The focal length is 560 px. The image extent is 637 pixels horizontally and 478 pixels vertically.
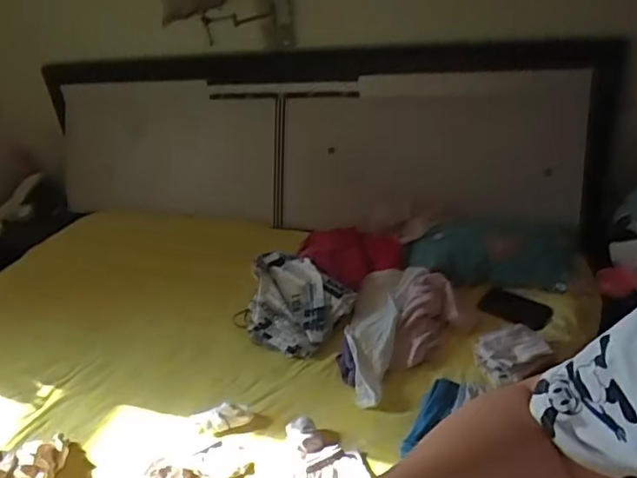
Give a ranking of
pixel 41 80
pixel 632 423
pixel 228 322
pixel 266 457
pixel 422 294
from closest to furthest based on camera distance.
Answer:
pixel 632 423 < pixel 266 457 < pixel 422 294 < pixel 228 322 < pixel 41 80

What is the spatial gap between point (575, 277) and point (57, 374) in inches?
51.49

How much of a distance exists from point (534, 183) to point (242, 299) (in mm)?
845

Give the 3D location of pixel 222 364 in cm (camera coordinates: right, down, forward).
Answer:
(-22.7, 29.8, 132.9)

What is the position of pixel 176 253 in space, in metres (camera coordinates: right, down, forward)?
(-0.448, 0.045, 1.770)

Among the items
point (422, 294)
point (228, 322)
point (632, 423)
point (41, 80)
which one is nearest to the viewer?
point (632, 423)

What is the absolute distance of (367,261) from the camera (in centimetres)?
151.8

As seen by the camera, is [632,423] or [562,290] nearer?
[632,423]

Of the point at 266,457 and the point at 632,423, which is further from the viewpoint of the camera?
the point at 266,457

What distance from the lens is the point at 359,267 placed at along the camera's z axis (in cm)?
149.6

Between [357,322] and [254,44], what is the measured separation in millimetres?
806

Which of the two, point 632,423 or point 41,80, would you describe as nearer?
point 632,423

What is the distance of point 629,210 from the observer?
4.744ft

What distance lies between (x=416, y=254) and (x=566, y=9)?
0.666 metres

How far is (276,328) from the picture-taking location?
1368 mm

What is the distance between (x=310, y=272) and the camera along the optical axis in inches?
56.95

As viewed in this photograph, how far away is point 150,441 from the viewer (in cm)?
114.1

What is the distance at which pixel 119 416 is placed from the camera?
3.994ft

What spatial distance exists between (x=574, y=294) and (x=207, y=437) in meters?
0.920

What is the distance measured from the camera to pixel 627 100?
4.974ft

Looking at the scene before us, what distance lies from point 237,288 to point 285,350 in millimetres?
274

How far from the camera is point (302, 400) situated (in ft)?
3.993

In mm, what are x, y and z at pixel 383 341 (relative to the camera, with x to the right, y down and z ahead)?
(147, 233, 1266)
